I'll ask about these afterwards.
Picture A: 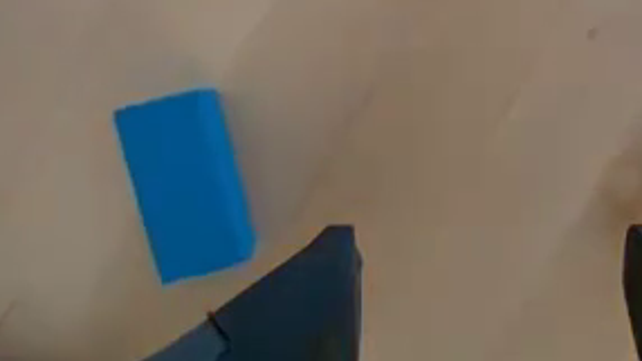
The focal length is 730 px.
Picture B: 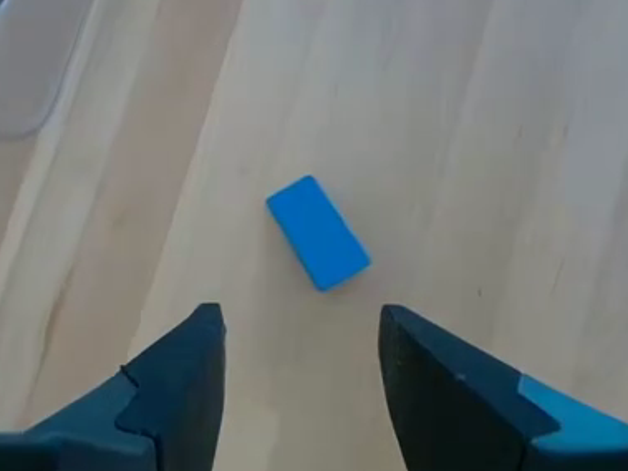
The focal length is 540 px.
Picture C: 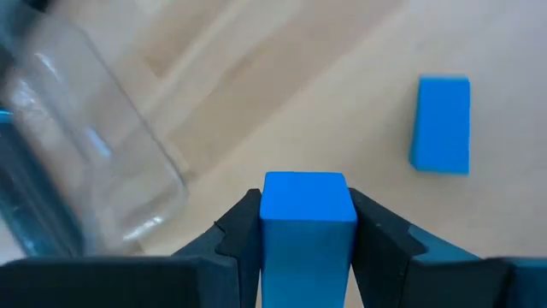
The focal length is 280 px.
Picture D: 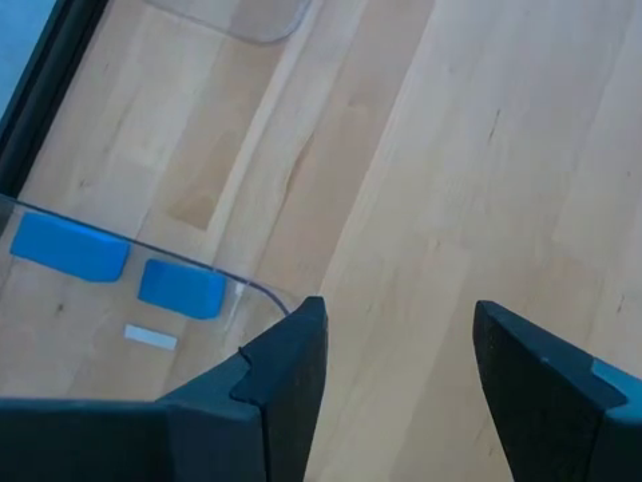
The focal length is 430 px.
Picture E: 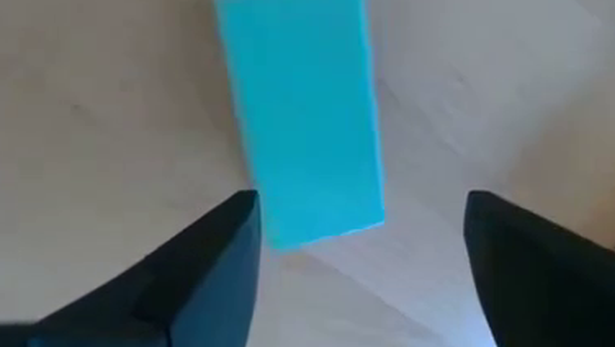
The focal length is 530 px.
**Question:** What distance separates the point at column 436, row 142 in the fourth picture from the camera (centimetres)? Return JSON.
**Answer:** {"estimate_cm": 31.8}

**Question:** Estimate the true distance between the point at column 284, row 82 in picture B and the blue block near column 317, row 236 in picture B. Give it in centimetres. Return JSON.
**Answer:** {"estimate_cm": 9.8}

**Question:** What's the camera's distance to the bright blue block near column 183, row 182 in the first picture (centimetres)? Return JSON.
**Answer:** {"estimate_cm": 25.2}

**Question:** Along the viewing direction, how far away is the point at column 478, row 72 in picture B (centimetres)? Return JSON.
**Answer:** {"estimate_cm": 33.1}

